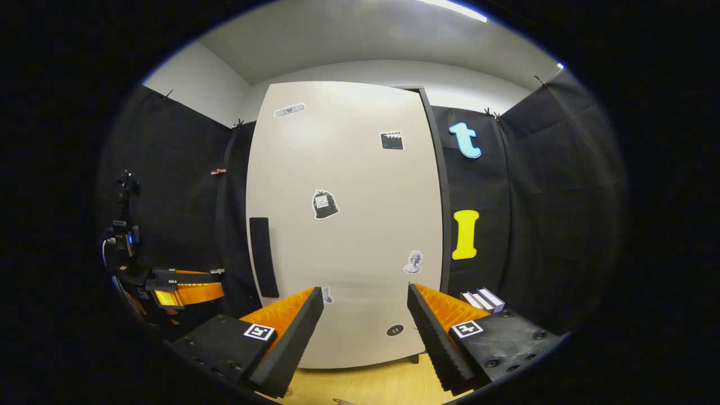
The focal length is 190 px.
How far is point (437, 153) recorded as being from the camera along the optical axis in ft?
1.117

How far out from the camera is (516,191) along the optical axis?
76.6 cm

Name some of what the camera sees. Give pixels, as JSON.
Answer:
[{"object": "handle", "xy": [262, 256]}]

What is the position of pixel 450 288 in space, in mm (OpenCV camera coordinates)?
(512, 530, 842)

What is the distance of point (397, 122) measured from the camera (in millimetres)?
341

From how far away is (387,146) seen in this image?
0.333 meters

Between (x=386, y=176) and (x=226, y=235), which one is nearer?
(x=386, y=176)

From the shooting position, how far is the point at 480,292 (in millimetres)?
465

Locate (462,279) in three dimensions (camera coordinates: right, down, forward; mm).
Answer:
(578, 466, 835)

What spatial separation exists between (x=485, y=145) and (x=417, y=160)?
34.67 inches

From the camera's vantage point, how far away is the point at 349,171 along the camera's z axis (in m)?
0.323

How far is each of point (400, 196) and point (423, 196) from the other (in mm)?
46

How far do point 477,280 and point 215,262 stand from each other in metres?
1.594

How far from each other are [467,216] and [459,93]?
1035 millimetres

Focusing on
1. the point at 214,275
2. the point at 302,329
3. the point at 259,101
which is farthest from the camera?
the point at 259,101

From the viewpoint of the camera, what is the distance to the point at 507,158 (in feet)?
2.640

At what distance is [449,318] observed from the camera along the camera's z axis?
80mm

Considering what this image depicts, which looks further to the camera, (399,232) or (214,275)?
(214,275)
